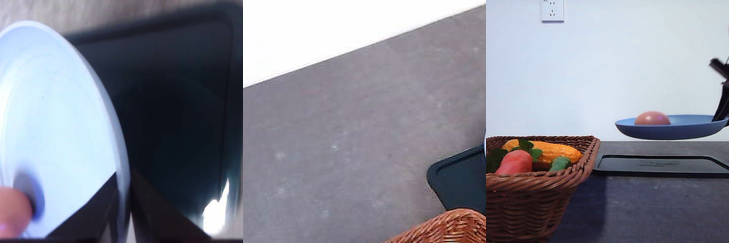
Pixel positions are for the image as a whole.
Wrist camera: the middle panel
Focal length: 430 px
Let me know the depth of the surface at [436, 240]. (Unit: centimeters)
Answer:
About 47.8 centimeters from the camera.
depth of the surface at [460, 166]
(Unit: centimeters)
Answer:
It's 60.6 centimeters away.
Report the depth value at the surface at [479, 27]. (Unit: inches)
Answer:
It's about 34.4 inches away.
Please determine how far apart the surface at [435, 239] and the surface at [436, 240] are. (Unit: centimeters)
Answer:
Roughly 0.2 centimeters.
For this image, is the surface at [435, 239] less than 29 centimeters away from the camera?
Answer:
nope
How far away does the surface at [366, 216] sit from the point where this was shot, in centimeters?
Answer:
Its depth is about 57.7 centimeters.
